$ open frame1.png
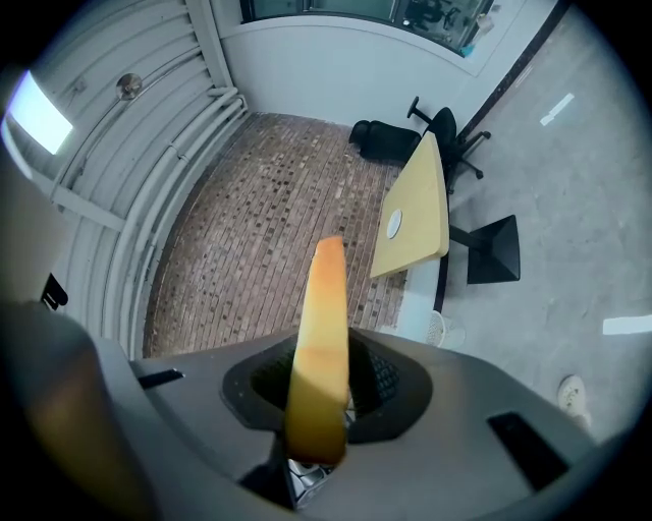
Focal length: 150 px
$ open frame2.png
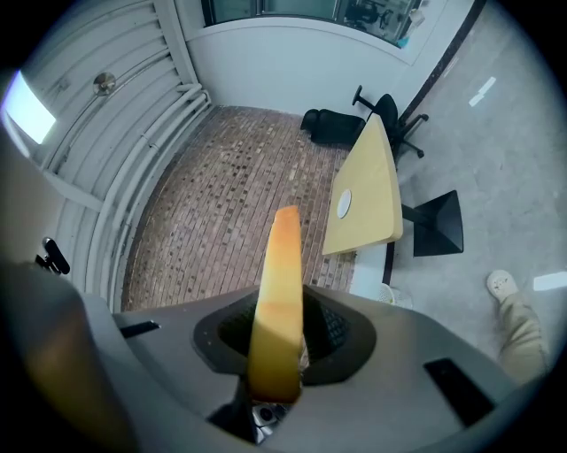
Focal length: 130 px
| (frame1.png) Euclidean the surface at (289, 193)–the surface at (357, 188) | 61 centimetres |
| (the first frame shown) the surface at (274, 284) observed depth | 111 centimetres |
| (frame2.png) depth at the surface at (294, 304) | 7 centimetres |
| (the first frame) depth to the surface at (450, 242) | 118 centimetres |
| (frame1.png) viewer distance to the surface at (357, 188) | 132 centimetres |
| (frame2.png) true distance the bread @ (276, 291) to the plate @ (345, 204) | 67 centimetres |
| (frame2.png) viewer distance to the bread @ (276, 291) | 8 centimetres |
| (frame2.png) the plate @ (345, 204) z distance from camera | 66 centimetres |
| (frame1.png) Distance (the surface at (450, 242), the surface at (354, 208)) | 94 centimetres |
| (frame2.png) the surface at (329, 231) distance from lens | 85 centimetres |
